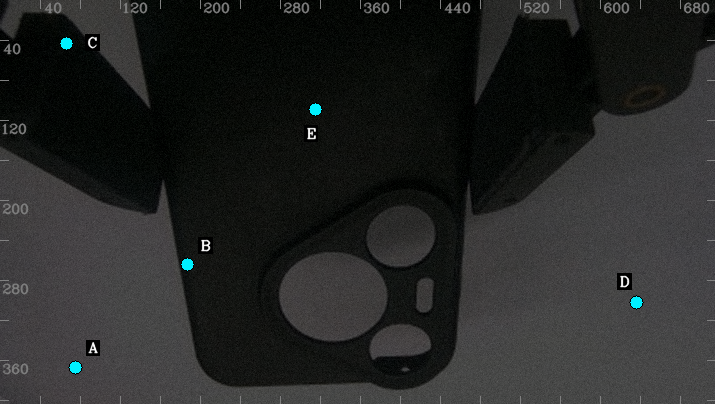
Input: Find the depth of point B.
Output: 9.0 cm.
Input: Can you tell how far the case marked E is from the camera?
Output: 7.7 cm.
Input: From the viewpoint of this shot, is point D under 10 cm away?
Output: No.
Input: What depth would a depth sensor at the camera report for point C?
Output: 6.8 cm.
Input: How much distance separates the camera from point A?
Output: 24.2 cm.
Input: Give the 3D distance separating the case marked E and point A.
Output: 26.8 cm.
